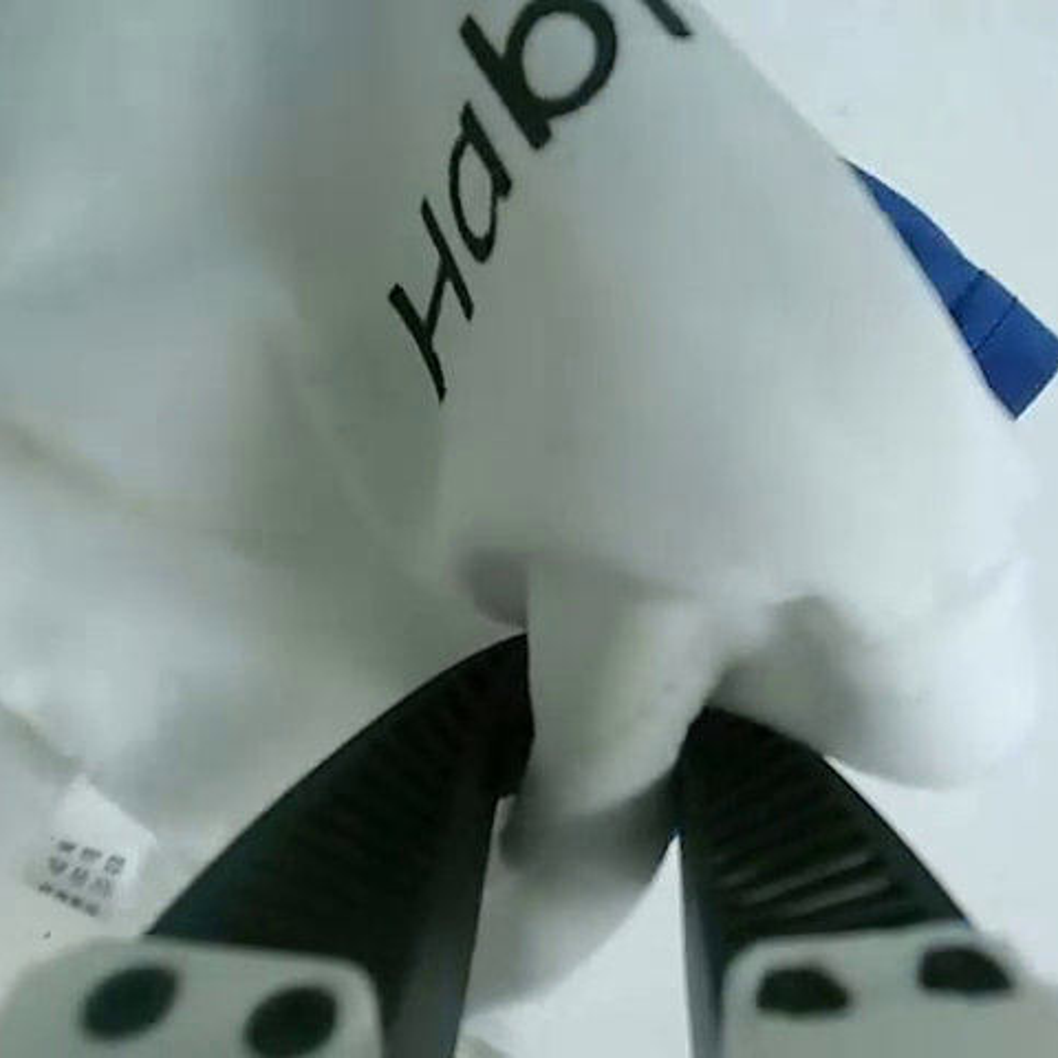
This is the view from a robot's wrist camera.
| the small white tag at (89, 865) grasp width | 0.7 in. |
